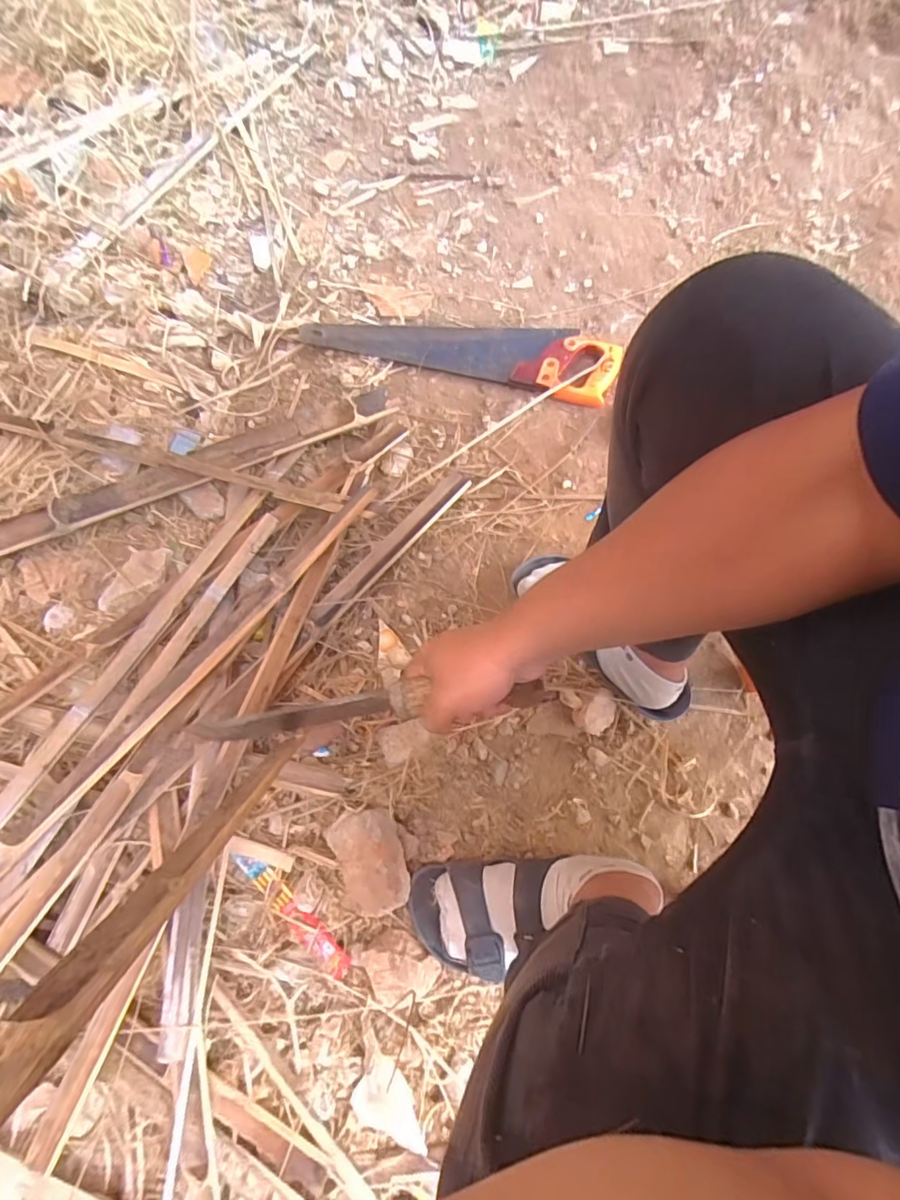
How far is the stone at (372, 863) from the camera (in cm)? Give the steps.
Endpoints: (354, 811), (386, 915)
Actual span ≈ 11.6 cm
Span in pixels = √((386 - 354)² + (915 - 811)²) = 109 px
Focal length ≈ 540 px
Distance = focal length · actual span / span in pixels = 540 · 11.6 / 109 = 57.5 cm
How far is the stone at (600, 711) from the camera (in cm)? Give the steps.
Endpoints: (605, 690), (596, 736)
Actual span ≈ 5.8 cm
Span in pixels = √((605 - 596)² + (736 - 690)²) = 47 px
Distance = focal length · actual span / span in pixels = 540 · 5.8 / 47 = 66.6 cm
